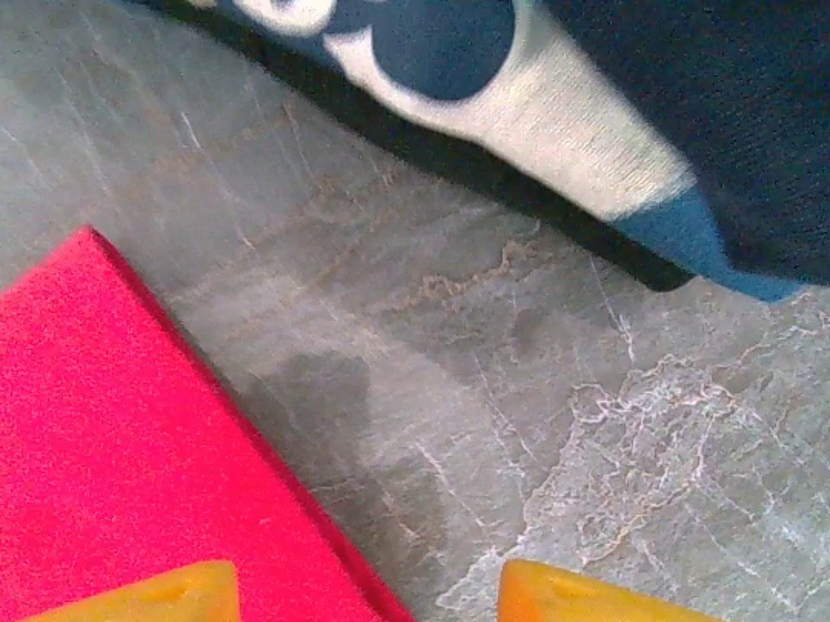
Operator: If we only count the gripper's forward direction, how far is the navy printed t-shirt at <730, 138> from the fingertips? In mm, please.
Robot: 15 mm
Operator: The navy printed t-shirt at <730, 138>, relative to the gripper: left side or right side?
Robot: Right
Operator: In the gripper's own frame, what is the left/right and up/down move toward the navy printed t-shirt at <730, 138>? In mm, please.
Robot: Right 47 mm, up 65 mm
